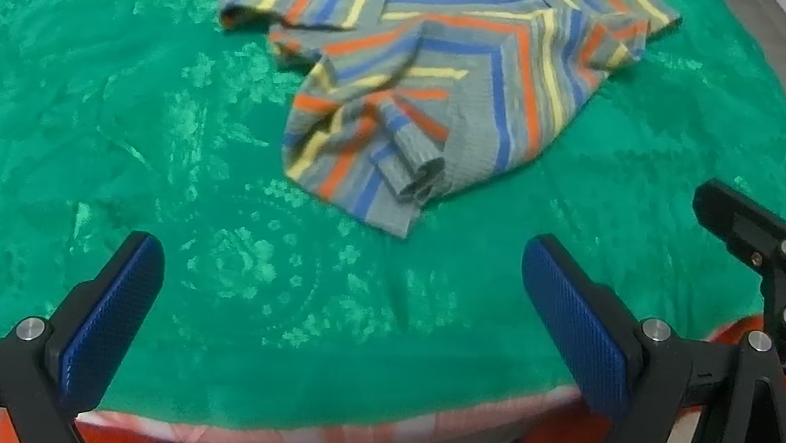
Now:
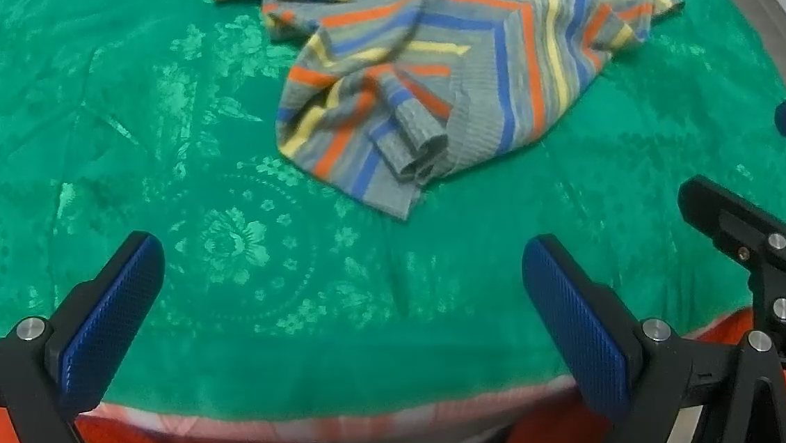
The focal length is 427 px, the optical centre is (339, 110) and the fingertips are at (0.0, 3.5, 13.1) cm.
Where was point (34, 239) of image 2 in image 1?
[51, 257]
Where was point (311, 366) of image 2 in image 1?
[317, 378]
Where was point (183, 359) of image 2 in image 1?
[195, 370]
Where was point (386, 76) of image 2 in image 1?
[385, 103]
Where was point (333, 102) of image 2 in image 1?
[336, 127]
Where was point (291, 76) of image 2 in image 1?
[295, 104]
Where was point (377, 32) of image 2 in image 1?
[378, 59]
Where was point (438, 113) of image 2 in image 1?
[435, 136]
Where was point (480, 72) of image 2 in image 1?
[477, 96]
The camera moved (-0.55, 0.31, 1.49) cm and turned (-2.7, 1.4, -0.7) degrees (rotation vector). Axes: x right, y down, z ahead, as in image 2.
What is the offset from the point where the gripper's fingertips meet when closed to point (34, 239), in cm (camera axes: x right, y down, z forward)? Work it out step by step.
In image 1: (51, 257)
Lens distortion: too large to triangulate
Estimated depth ≈ 24.5 cm
Right of the camera ≈ -22.6 cm
Down from the camera ≈ 9.5 cm
From the fingertips = (right, down, depth) − fingertips = (-22.6, 9.5, 24.5) − (0.0, 3.5, 13.1) = (-22.6, 6.0, 11.4) cm
Between the fingers? no
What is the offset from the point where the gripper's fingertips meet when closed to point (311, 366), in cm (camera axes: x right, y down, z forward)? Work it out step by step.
In image 1: (317, 378)
Lens distortion: too large to triangulate
Estimated depth ≈ 21.4 cm
Right of the camera ≈ -1.6 cm
Down from the camera ≈ 14.7 cm
From the fingertips = (right, down, depth) − fingertips = (-1.6, 14.7, 21.4) − (0.0, 3.5, 13.1) = (-1.6, 11.2, 8.3) cm
Between the fingers? no
